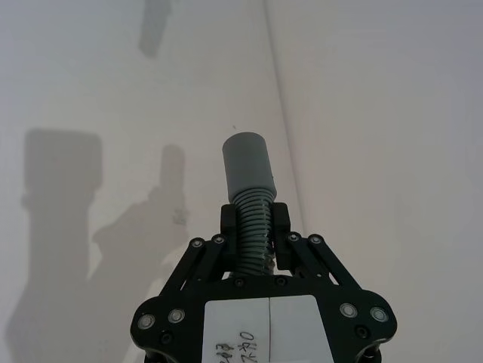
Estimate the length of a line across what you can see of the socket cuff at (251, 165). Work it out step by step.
Actual span ≈ 2.6 cm
Edges: (225, 169), (269, 163)
Span in pixels = √((269 − 225)² + (169 − 163)²) = 44 px
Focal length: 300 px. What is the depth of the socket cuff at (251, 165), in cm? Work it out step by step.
Distance from the camera = focal length × actual span / span in pixels = 300 × 2.6 / 44 = 17.7 cm
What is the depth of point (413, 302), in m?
0.429
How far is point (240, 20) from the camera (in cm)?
44.2
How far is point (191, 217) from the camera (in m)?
0.309
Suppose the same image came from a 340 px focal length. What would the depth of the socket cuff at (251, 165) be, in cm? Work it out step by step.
Distance from the camera = focal length × actual span / span in pixels = 340 × 2.6 / 44 = 20.1 cm
